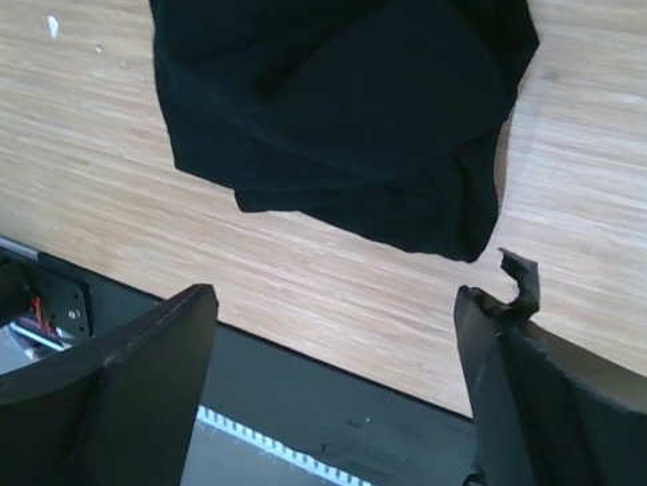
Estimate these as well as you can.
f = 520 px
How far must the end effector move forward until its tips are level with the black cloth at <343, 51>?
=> ~14 cm
